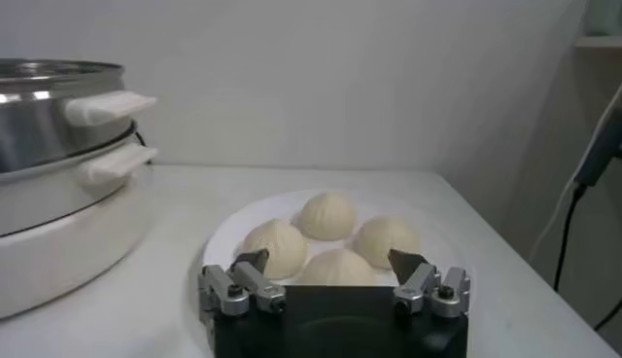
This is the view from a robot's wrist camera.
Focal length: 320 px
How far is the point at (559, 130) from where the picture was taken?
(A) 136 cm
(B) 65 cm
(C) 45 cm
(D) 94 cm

(B)

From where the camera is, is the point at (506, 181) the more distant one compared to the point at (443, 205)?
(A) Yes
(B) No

(A)

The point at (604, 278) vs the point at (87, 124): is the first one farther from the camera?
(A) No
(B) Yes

(B)

